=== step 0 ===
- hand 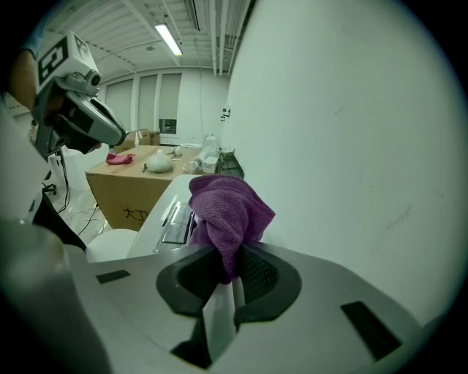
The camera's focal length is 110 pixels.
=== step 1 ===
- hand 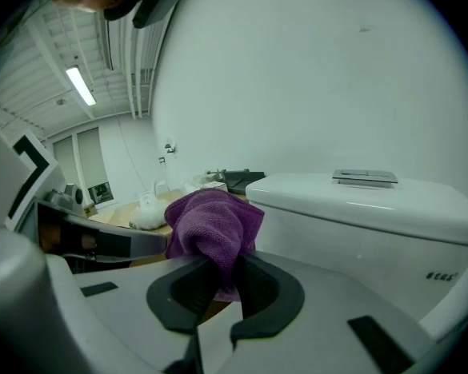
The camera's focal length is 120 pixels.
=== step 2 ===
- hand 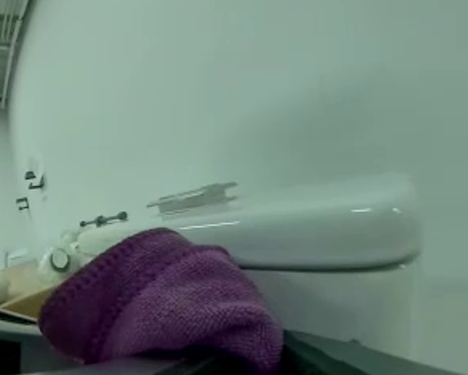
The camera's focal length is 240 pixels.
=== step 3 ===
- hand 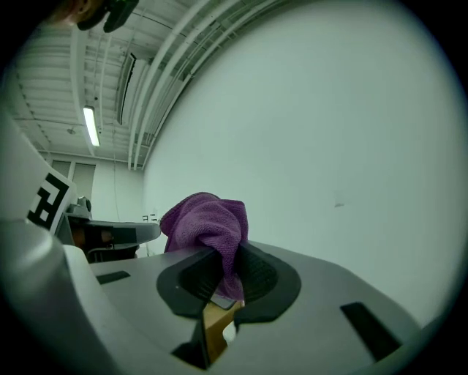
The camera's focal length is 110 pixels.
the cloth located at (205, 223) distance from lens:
92 mm.
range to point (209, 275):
74 mm.
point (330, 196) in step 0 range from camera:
98 mm.
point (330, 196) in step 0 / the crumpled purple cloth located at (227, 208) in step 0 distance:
113 mm.
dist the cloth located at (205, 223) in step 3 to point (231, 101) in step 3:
703 mm.
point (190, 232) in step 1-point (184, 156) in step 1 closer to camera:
Point (190, 232) in step 1.
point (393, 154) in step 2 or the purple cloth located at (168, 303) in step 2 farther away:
Point (393, 154) in step 2.
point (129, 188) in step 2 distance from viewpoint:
617 mm.
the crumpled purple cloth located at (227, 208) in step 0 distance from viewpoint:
101 mm.
